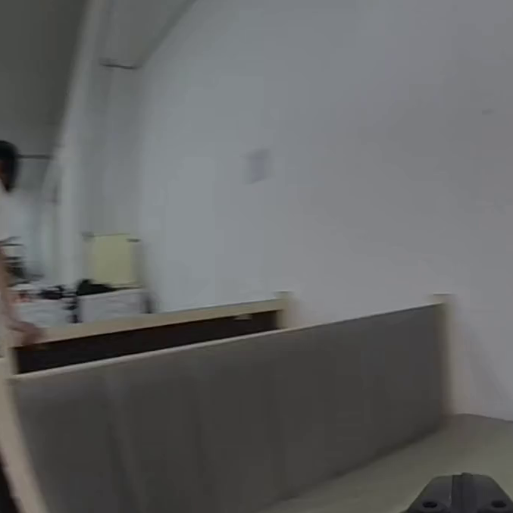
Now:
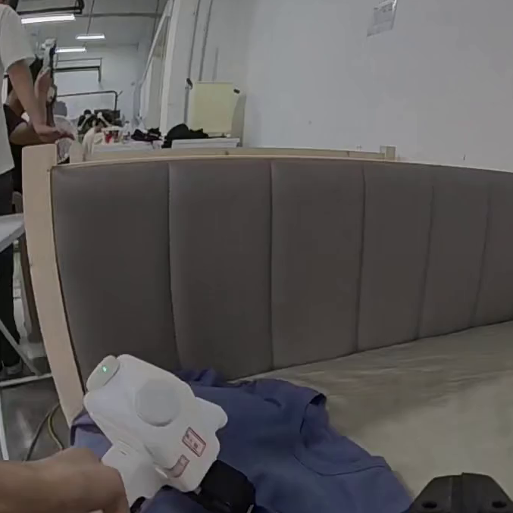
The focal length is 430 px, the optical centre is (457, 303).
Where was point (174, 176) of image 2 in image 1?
[111, 381]
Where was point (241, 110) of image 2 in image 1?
[140, 259]
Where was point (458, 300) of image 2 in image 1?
[367, 432]
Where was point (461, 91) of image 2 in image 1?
[339, 232]
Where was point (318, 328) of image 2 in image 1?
[252, 483]
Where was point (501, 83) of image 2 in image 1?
[372, 221]
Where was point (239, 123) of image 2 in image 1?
[139, 274]
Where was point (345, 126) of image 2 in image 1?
[241, 273]
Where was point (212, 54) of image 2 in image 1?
[106, 204]
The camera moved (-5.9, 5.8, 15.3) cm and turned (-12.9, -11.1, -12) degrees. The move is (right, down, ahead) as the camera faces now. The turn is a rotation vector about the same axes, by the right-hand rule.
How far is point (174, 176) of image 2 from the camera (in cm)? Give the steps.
Same point in image 1: (111, 381)
Lens distortion: too large to triangulate
Depth by eye ≈ 49.5 cm
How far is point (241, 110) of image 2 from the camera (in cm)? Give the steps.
Same point in image 1: (140, 259)
Lens distortion: too large to triangulate
Depth by eye ≈ 331.5 cm
